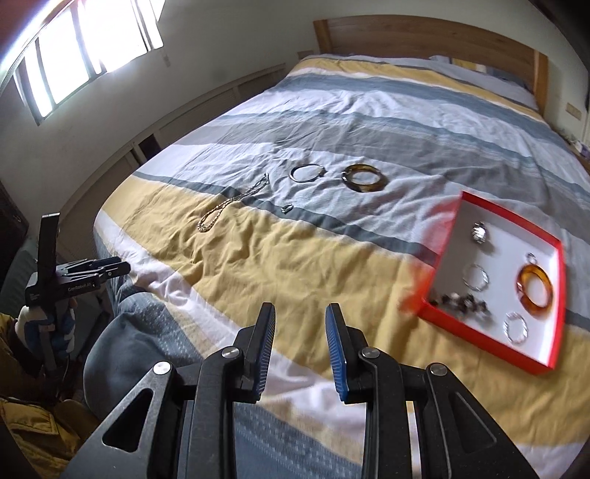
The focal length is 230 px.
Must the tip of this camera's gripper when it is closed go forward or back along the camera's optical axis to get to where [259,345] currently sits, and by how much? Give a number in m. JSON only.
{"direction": "back", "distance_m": 0.047}

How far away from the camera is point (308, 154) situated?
467 mm

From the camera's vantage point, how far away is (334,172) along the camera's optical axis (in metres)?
0.41

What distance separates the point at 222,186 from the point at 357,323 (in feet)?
1.25

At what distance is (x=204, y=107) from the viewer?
1320 mm

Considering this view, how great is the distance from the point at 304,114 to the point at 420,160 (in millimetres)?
437

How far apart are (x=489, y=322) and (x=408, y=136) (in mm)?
452

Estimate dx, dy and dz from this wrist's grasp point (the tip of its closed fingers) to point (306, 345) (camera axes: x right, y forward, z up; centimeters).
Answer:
(0.5, 9.8, -6.4)

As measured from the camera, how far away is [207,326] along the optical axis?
0.820ft

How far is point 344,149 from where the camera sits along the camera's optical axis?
1.488 feet

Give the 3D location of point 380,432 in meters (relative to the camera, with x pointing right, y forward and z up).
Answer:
(0.020, 0.041, -0.046)

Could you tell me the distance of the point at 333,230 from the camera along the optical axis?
0.32m

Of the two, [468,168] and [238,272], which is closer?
[238,272]

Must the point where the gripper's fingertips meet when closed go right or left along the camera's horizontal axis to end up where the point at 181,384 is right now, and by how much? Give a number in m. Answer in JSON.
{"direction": "left", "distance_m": 0.041}

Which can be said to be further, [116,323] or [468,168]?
[468,168]

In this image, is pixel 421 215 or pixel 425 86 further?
pixel 425 86

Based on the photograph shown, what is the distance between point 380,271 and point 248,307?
16.7 cm

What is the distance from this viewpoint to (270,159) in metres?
0.48

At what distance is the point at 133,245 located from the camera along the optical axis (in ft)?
1.36

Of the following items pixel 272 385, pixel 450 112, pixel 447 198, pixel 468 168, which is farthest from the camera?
pixel 450 112

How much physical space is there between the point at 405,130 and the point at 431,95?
19.62 inches

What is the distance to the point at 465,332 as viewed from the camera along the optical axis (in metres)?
0.18

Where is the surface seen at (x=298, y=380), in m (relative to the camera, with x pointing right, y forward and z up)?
(-0.002, 0.211, -0.135)

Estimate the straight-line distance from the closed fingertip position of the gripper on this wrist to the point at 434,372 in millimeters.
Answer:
82

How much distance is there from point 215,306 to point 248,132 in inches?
22.51

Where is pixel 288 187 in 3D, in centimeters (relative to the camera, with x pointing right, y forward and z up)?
(-2.3, 40.6, 11.7)

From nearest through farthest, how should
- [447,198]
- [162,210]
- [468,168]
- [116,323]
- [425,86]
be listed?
1. [116,323]
2. [447,198]
3. [468,168]
4. [162,210]
5. [425,86]
